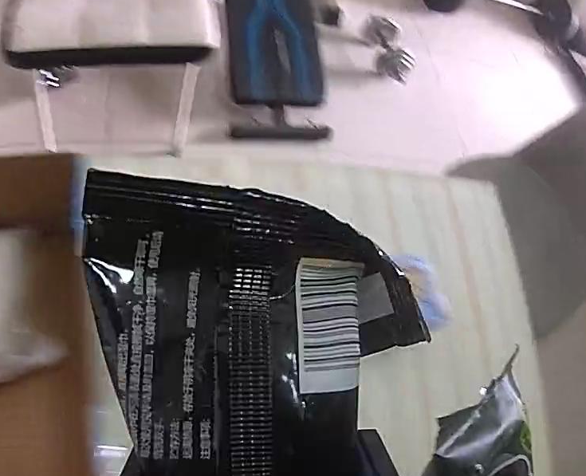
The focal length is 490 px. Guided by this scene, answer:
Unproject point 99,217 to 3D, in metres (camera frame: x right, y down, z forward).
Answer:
(-0.042, -0.005, 0.100)

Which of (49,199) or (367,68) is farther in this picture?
(367,68)

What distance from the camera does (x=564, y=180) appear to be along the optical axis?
1.078m

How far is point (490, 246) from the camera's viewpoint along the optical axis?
1.816 ft

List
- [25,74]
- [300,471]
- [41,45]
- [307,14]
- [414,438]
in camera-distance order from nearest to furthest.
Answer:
[300,471]
[414,438]
[41,45]
[25,74]
[307,14]

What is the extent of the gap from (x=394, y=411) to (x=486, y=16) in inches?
98.09

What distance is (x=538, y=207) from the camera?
107.6 cm

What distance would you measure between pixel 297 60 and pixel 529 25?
1883mm

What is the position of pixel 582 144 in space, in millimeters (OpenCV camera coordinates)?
(690, -246, 1007)

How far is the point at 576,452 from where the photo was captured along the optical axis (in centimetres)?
138.6

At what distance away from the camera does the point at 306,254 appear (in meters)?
0.111

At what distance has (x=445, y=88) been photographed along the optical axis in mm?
1828

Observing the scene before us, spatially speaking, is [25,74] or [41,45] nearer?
[41,45]

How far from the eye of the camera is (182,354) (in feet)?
0.317

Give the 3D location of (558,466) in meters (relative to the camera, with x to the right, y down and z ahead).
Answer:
(0.921, 0.727, 1.340)

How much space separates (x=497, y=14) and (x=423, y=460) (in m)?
2.625

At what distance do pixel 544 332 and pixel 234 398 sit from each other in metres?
1.050

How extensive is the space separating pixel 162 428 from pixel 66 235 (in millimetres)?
325

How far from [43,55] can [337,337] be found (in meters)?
0.969

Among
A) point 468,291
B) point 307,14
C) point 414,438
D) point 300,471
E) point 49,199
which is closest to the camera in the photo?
point 300,471

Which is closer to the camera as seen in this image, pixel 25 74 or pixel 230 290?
pixel 230 290

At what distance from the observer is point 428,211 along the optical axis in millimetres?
538

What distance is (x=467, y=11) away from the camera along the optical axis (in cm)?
221.4
